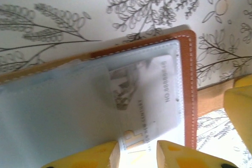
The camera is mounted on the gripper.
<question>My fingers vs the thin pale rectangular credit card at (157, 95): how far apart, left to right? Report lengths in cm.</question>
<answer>right 1.2</answer>
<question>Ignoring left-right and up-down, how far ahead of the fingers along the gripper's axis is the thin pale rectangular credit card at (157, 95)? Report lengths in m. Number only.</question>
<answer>0.013</answer>
